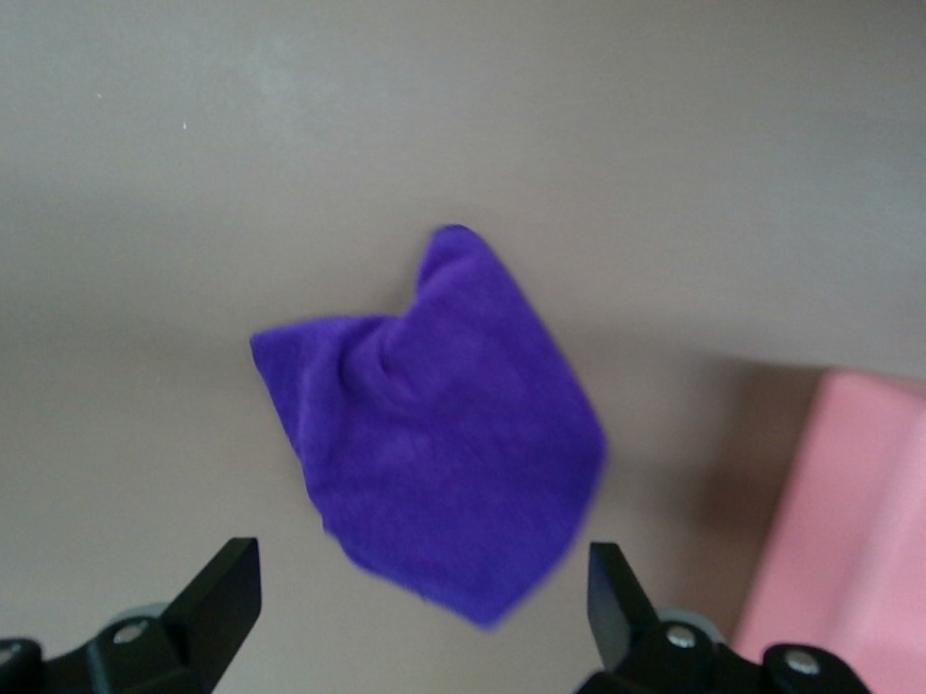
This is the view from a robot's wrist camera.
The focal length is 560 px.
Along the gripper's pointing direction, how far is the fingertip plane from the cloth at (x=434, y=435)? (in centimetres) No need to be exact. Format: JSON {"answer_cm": 21}
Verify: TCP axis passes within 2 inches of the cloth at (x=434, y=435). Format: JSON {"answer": true}
